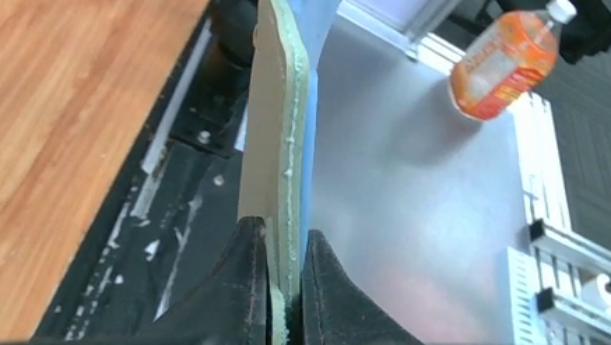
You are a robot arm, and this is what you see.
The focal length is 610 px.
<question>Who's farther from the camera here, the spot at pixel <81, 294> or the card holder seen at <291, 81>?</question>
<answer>the spot at pixel <81, 294></answer>
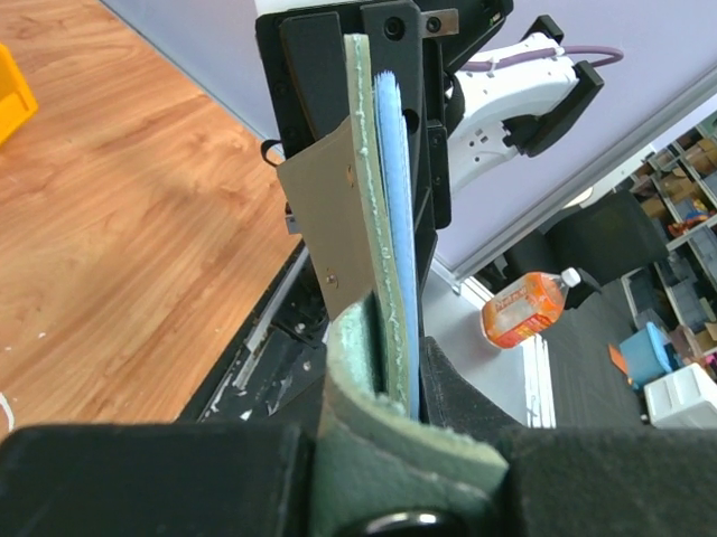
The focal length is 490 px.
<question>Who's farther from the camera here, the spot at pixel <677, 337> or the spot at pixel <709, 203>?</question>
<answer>the spot at pixel <709, 203></answer>
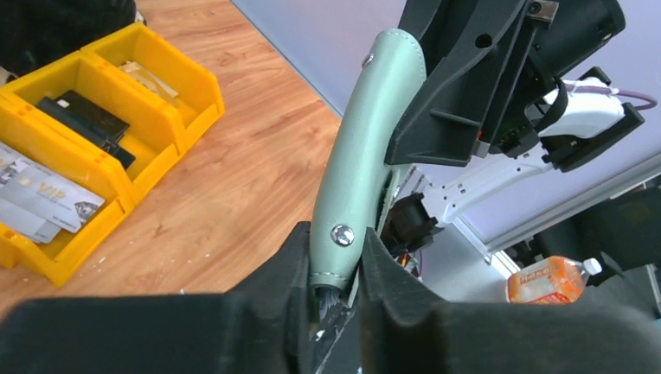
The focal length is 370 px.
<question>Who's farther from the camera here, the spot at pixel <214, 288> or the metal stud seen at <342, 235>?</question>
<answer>the spot at pixel <214, 288></answer>
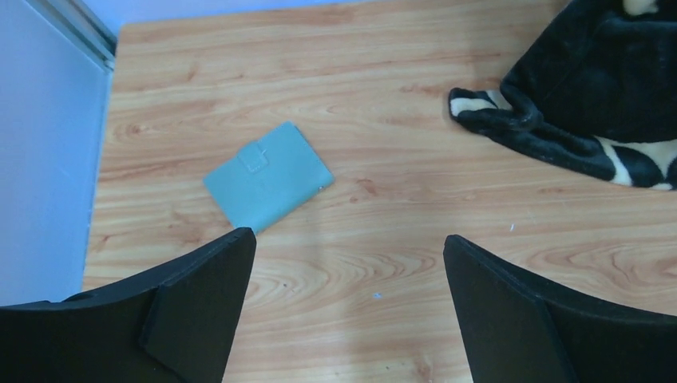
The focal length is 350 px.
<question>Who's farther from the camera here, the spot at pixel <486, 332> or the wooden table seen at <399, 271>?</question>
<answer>the wooden table seen at <399, 271></answer>
